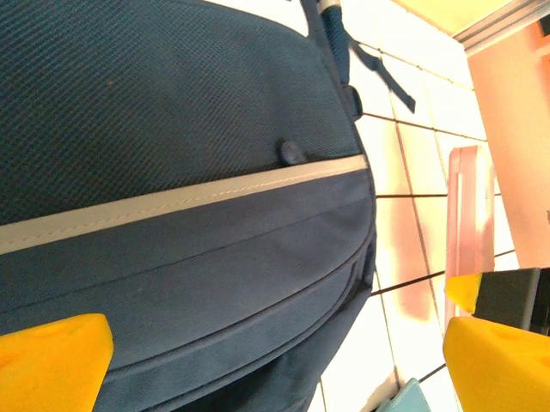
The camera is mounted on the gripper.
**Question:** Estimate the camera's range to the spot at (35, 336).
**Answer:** 3.0 inches

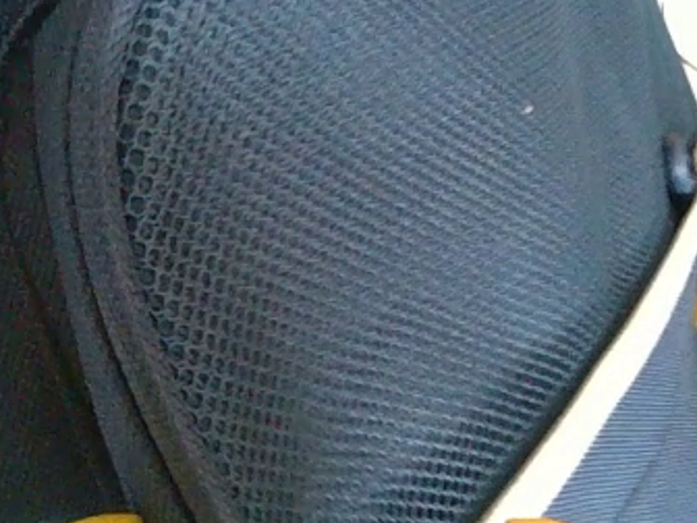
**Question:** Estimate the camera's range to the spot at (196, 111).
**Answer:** 3.7 inches

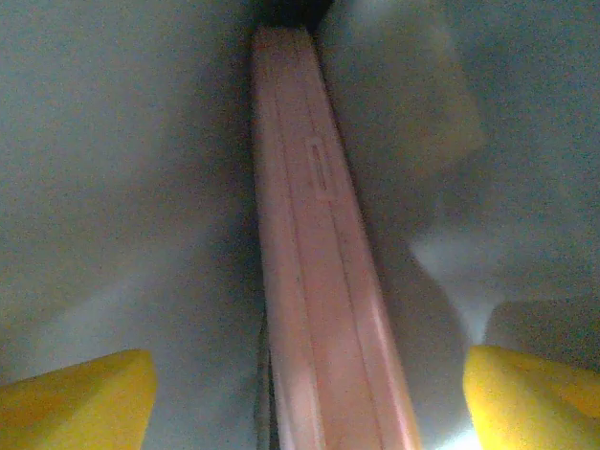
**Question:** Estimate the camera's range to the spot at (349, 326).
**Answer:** 3.9 inches

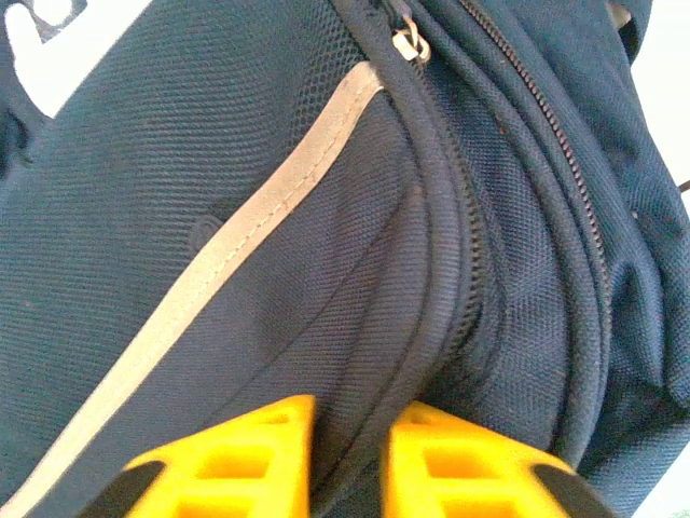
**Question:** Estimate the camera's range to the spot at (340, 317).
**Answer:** 4.1 inches

